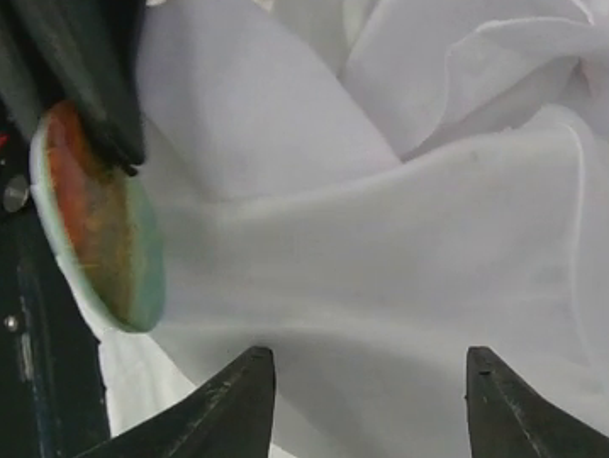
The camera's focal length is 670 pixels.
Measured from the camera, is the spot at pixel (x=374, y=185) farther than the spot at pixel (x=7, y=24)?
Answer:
Yes
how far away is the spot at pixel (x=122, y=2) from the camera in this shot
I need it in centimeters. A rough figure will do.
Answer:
16
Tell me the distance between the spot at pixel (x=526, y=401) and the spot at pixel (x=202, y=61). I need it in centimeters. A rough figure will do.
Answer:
11
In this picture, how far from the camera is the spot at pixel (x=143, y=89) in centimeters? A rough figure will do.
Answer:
16
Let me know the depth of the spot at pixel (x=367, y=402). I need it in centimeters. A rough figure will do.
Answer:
17
